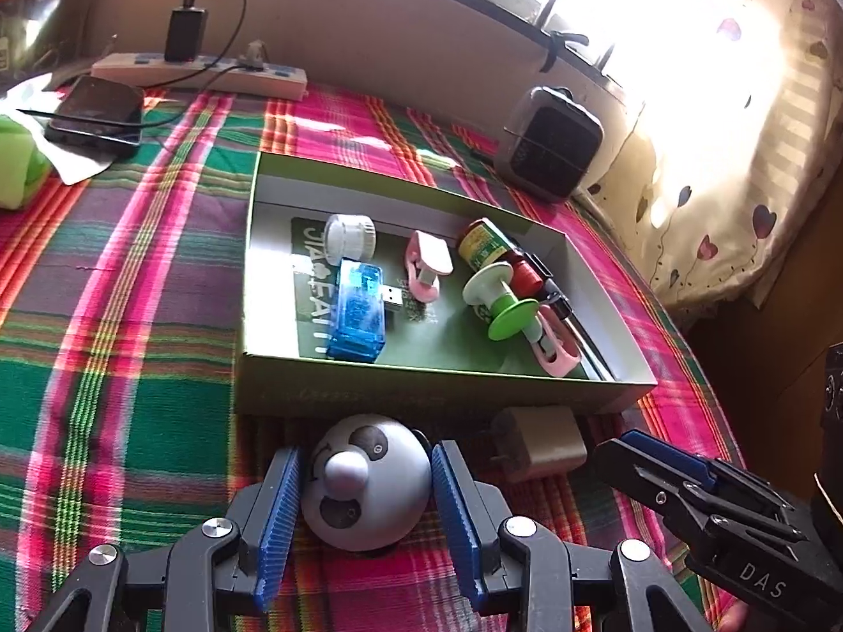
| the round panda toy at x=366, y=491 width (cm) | 3.7 |
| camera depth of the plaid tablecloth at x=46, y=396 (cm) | 11.1 |
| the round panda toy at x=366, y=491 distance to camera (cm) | 10.6 |
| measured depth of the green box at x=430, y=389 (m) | 0.140 |
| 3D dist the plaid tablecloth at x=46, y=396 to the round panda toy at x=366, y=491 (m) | 0.121 |
